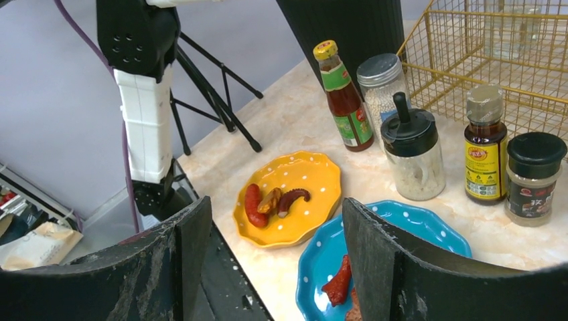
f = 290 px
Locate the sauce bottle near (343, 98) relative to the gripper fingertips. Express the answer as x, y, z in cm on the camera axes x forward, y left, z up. (28.8, -9.4, 11.7)
